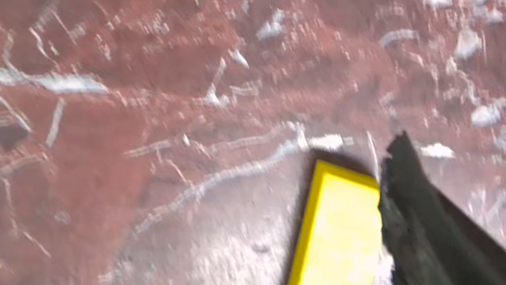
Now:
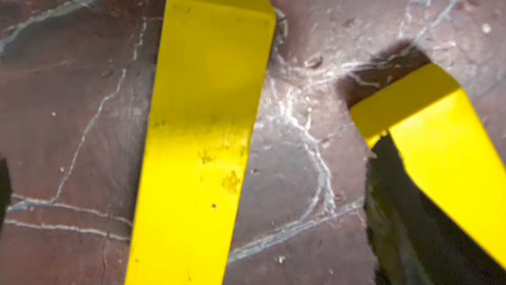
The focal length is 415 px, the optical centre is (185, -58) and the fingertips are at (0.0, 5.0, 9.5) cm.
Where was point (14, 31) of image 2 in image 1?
[211, 178]
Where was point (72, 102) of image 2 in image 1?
[243, 236]
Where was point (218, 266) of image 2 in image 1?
out of view
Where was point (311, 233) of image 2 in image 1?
out of view
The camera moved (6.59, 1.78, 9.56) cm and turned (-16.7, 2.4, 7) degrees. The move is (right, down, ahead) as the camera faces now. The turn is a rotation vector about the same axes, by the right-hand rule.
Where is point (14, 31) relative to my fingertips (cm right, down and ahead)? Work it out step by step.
Same point in image 1: (211, 178)
Lens distortion: small
With the camera's turn undone = (211, 178) rotated by (16.7, -2.4, -7) degrees = (210, 34)
Shift in x = 210 − 14 = 196 px
Pixels from centre = 210 − 185 = 25 px
Depth = (focal length × move right − pixels from centre × move ahead) ÷ shift = (415 × 6.59 − 25 × 9.56) ÷ 196 = (2734.85 − 239) ÷ 196 = 2495.85 ÷ 196 = 12.7 cm
Right of the camera = (x − centre x) × depth ÷ focal length = (14 − 185) × 12.7 ÷ 415 = -5.2 cm
Down from the camera = (y − centre y) × depth ÷ focal length = (31 − (-58)) × 12.7 ÷ 415 = 2.7 cm
Offset = (right, down, depth) − fingertips = (-5.2, 2.7, 12.7) − (0.0, 5.0, 9.5) = (-5.2, -2.3, 3.2) cm
Between the fingers? no
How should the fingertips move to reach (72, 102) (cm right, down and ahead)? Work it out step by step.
Same point in image 1: (243, 236)
Lens distortion: small
With the camera's turn undone = (243, 236) rotated by (16.7, -2.4, -7) degrees = (242, 74)
Shift in x = 242 − 72 = 170 px
Pixels from centre = 242 − 185 = 57 px
Depth = (focal length × move right − pixels from centre × move ahead) ÷ shift = (415 × 6.59 − 57 × 9.56) ÷ 170 = (2734.85 − 544.92) ÷ 170 = 2189.93 ÷ 170 = 12.9 cm
Right of the camera ≈ -3.5 cm
Down from the camera ≈ 4.6 cm
Offset = (right, down, depth) − fingertips = (-3.5, 4.6, 12.9) − (0.0, 5.0, 9.5) = (-3.5, -0.4, 3.4) cm
Between the fingers? no
